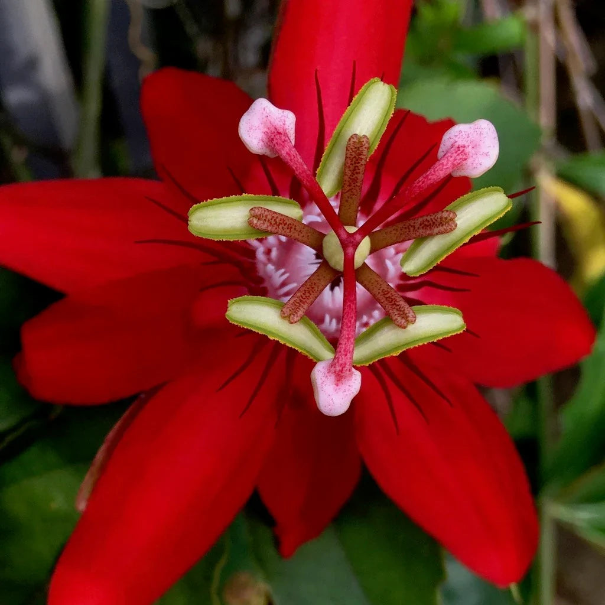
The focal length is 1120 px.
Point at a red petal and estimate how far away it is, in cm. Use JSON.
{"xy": [449, 469], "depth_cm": 15.0}
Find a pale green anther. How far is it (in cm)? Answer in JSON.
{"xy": [359, 123], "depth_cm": 13.5}
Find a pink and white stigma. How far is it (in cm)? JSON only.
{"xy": [472, 148], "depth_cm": 13.8}
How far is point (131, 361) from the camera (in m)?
0.142
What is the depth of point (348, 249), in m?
0.131
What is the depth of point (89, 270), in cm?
13.9
